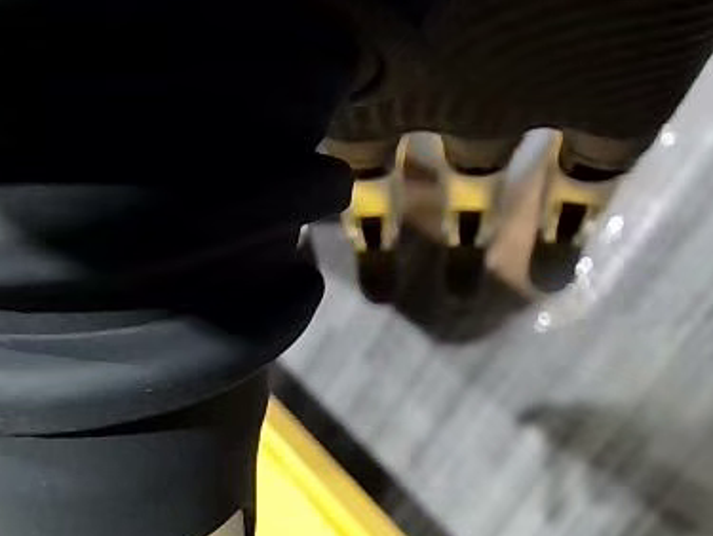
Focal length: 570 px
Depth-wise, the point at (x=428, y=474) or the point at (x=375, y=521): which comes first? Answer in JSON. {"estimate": "point at (x=375, y=521)"}
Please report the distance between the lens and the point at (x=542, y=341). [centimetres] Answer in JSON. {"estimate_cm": 55.3}
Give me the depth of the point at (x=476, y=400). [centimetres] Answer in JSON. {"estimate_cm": 57.4}
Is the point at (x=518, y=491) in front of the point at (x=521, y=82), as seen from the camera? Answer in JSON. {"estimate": false}
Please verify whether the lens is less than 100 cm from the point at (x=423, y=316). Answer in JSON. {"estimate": true}
